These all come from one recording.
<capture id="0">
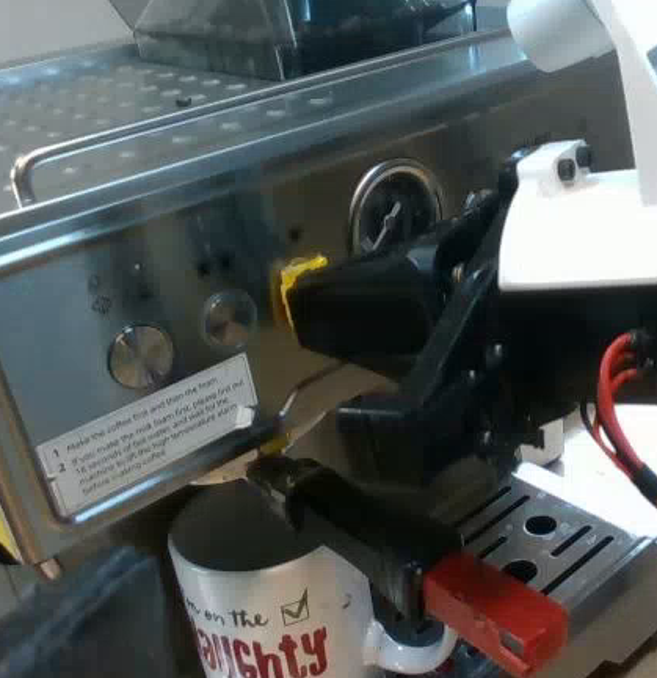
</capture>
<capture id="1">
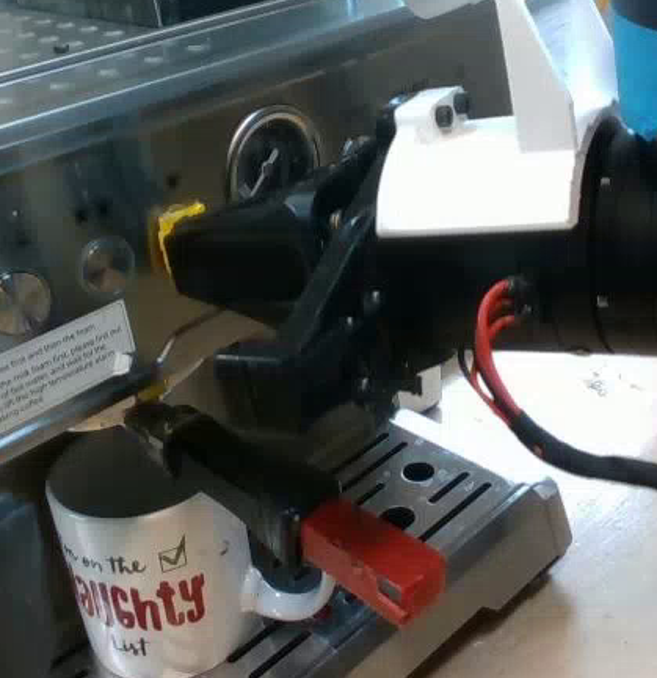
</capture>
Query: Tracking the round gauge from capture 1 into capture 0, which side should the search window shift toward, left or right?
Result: right
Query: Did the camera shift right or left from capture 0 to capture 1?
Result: right
